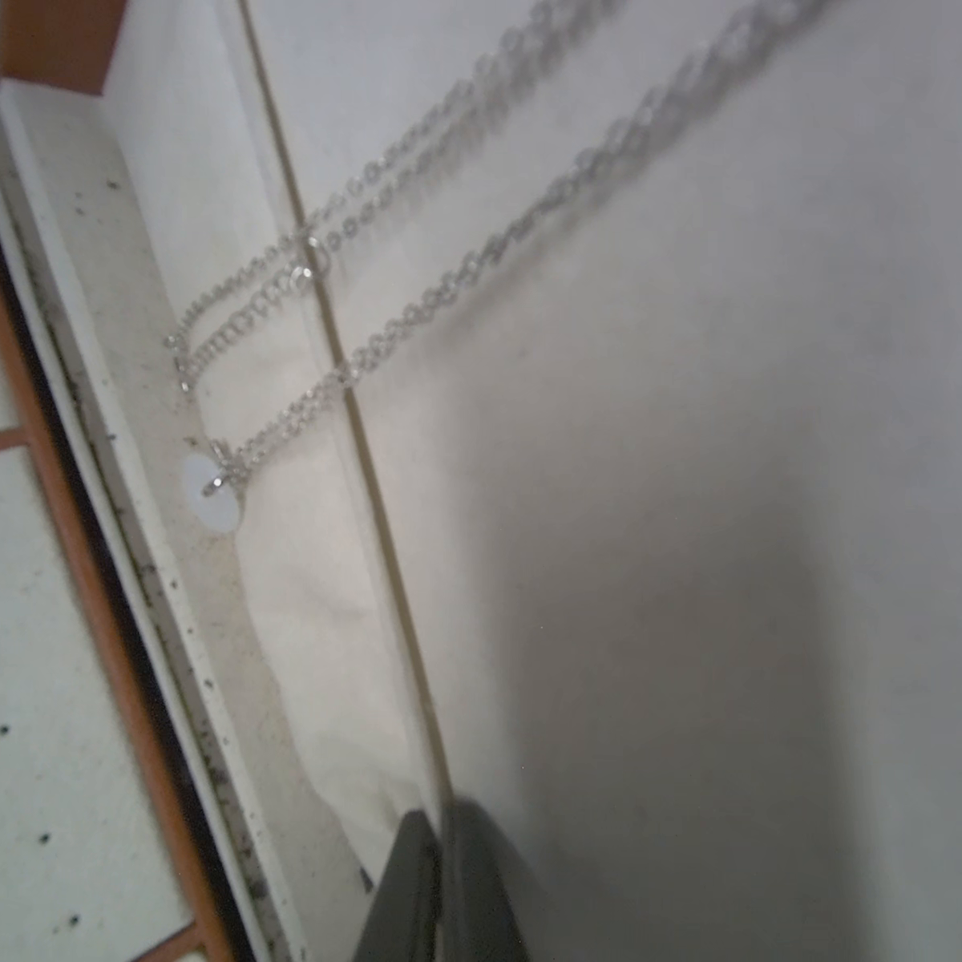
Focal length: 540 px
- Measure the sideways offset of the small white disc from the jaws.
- Something like 4.6 cm to the left.
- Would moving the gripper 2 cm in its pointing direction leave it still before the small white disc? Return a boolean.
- True
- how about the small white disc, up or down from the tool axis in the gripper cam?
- Direction: up.
